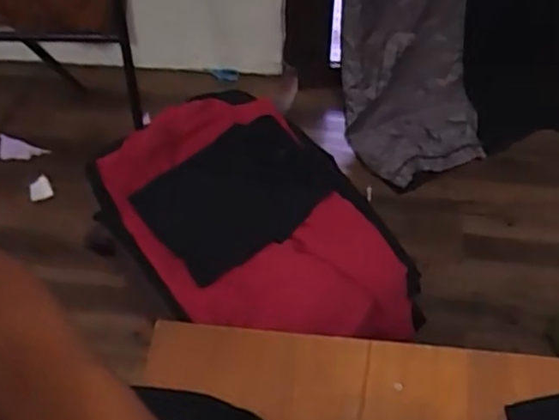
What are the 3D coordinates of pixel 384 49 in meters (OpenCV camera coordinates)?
(0.293, -0.452, 1.885)

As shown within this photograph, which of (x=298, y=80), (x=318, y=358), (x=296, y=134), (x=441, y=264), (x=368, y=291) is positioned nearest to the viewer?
(x=318, y=358)

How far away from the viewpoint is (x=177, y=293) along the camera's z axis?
1.032 metres

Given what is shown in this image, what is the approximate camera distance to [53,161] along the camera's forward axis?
1.982 m

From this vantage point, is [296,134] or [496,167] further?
[496,167]

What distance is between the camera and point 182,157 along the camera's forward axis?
114.0 centimetres

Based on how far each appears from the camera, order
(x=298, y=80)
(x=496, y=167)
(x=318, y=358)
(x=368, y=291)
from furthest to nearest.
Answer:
(x=298, y=80), (x=496, y=167), (x=368, y=291), (x=318, y=358)

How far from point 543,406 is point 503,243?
1.127m

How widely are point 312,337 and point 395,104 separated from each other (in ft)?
4.634

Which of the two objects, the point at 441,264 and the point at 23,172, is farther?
the point at 23,172

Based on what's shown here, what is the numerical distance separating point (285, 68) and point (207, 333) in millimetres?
1560

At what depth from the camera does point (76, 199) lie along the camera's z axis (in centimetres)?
190.8

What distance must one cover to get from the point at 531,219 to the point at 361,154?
49.0cm

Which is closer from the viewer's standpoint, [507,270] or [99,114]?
[507,270]

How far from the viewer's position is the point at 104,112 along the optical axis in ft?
6.777

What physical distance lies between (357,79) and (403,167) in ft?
0.925

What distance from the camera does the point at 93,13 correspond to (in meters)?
1.934

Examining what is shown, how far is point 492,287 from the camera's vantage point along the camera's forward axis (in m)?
1.685

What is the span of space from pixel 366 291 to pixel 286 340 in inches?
9.87

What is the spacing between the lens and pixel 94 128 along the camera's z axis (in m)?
2.024

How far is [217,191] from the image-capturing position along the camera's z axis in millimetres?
1120

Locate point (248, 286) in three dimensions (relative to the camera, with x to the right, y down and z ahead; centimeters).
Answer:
(-4.9, 11.5, 100.7)

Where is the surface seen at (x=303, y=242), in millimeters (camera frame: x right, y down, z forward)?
(34, 49, 1013)
